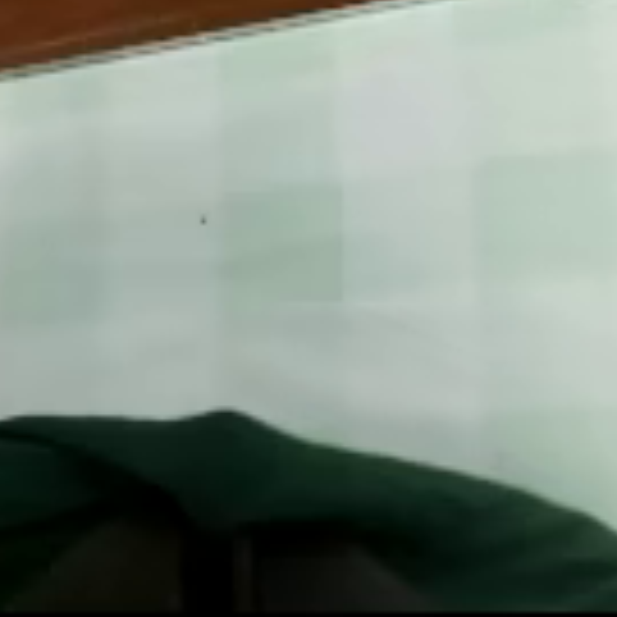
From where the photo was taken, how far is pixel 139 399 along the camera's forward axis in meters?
0.323

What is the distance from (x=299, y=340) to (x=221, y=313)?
0.027 m

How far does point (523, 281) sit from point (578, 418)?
41 millimetres

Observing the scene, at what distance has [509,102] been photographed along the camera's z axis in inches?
12.71

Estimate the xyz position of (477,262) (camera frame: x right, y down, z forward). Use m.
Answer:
(0.049, -0.013, 0.310)

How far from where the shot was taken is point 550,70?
1.060 feet

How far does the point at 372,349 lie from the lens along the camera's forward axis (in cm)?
31.1

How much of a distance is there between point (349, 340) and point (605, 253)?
0.248 feet

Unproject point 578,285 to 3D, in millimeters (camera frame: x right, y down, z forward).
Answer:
(75, -6, 302)

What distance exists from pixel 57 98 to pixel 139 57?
33 mm

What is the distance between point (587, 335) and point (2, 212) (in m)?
0.194

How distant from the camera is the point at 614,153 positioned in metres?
0.310

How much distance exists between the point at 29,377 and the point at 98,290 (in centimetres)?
3.6

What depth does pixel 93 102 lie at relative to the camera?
358mm

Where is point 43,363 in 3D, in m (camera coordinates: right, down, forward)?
(-0.086, 0.018, 0.334)

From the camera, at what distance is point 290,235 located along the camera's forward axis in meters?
0.327

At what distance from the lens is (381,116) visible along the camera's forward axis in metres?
0.332

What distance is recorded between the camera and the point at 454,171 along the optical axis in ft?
1.048
